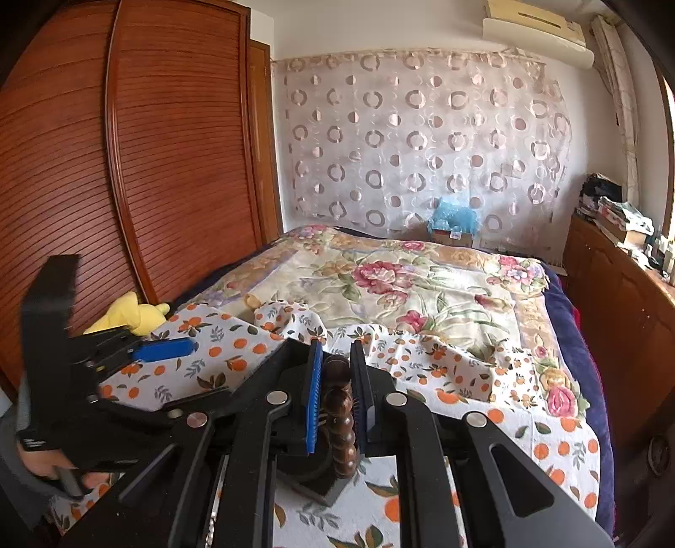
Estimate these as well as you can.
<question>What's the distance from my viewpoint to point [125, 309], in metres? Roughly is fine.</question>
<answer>0.5 m</answer>
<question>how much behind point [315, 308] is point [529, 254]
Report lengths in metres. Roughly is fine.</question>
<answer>0.7 m</answer>
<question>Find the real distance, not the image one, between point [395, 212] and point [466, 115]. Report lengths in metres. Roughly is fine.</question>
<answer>1.0 m</answer>
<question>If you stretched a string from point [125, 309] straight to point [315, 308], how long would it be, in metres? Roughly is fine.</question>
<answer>0.6 m</answer>
